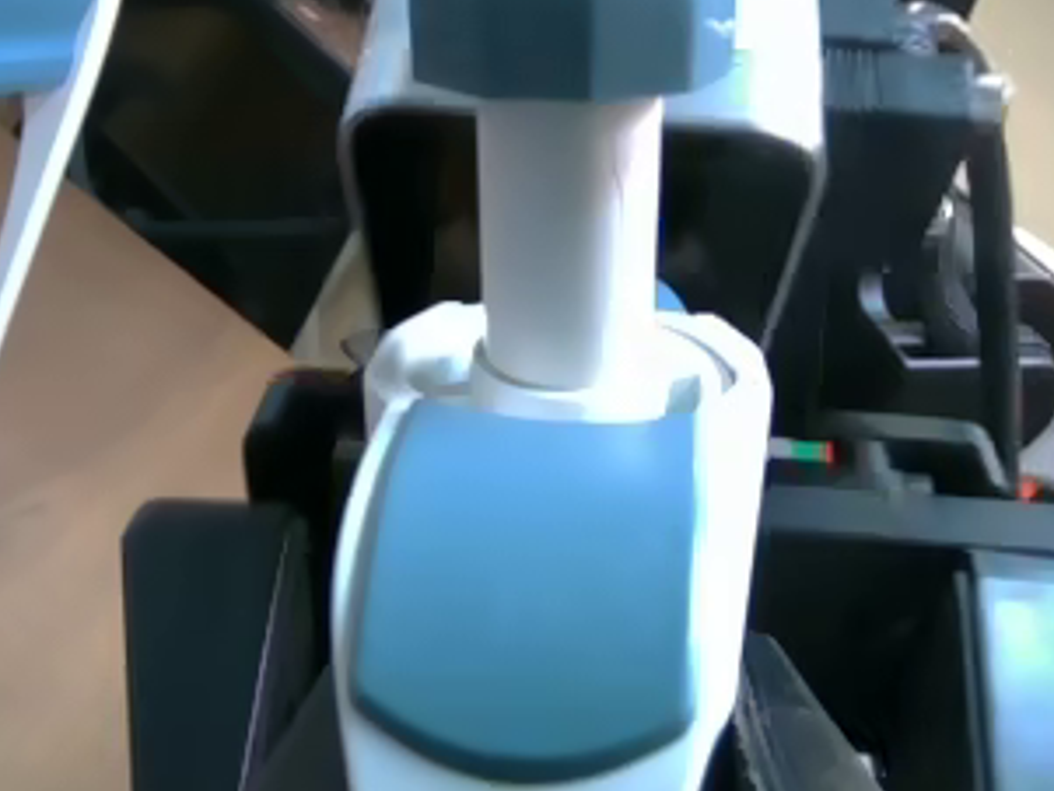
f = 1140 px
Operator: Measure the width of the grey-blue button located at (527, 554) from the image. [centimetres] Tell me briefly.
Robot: It measures about 1.9 centimeters.
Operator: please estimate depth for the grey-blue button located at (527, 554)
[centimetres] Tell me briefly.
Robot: Close to 6.8 centimeters.
